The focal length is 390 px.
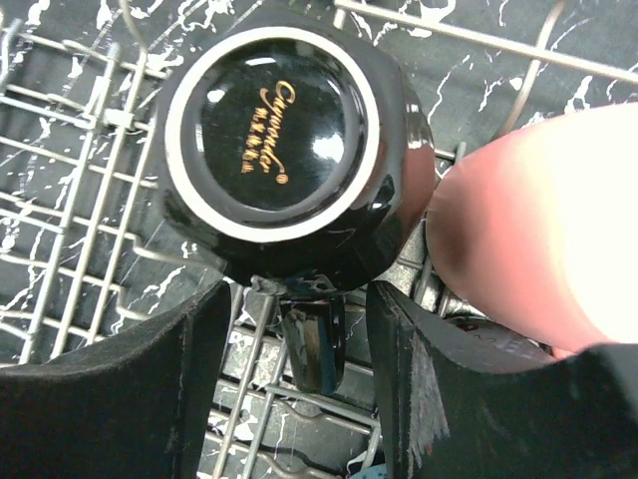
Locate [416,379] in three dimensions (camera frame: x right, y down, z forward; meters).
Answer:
(0.020, 0.029, 0.083)

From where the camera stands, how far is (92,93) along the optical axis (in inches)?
8.44

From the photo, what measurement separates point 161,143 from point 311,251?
1.59 inches

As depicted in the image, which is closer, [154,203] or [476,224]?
[476,224]

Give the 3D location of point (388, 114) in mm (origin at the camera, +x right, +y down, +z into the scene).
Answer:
(15, -27, 83)

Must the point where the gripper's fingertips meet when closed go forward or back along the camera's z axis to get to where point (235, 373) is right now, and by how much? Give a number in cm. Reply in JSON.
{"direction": "forward", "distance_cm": 5.6}

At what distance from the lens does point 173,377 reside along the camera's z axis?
0.088 m

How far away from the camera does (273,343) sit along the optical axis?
203mm

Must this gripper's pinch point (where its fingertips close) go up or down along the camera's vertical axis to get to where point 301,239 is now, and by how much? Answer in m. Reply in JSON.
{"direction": "up", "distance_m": 0.017}

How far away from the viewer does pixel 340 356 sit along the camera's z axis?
150 mm

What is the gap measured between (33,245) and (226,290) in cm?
14.4

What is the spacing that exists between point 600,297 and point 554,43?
0.550ft

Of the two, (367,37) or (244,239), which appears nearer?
(244,239)

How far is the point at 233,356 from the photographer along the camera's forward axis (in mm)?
205

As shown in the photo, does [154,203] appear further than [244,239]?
Yes

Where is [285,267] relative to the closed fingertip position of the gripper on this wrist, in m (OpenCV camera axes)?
(0.000, -0.011, -0.056)

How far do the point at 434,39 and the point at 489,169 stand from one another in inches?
4.37

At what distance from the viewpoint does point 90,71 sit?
0.215m

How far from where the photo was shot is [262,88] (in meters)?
0.086

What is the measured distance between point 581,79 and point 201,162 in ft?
0.665

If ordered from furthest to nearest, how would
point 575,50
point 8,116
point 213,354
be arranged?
point 8,116
point 575,50
point 213,354

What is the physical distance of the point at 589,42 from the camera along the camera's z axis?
0.641ft

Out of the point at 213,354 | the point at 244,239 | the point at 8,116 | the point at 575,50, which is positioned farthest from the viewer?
the point at 8,116

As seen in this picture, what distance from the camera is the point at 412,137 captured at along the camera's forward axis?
9.0cm

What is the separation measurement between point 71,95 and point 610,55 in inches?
11.23

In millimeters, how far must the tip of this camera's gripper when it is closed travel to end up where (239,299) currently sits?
66

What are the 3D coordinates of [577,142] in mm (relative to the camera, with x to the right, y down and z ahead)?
(63, -25, 94)
